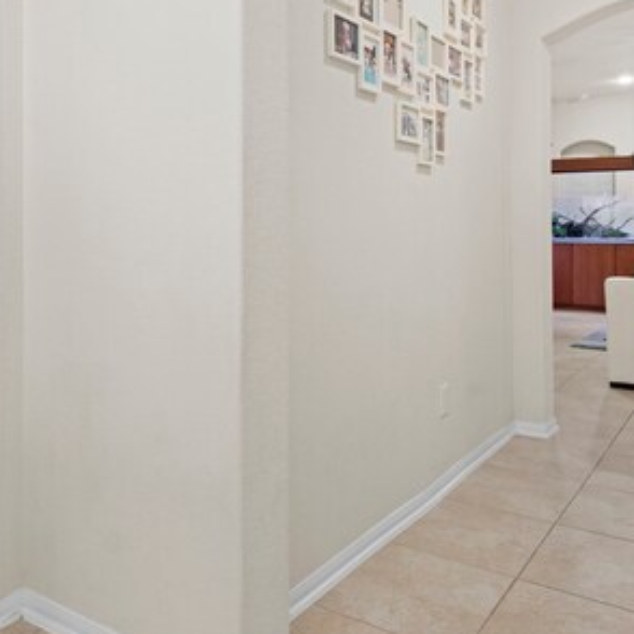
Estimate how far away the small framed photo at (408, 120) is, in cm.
271.1
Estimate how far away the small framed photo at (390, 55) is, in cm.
259.6
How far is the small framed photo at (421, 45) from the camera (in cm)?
282.8
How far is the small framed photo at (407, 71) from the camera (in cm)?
269.7
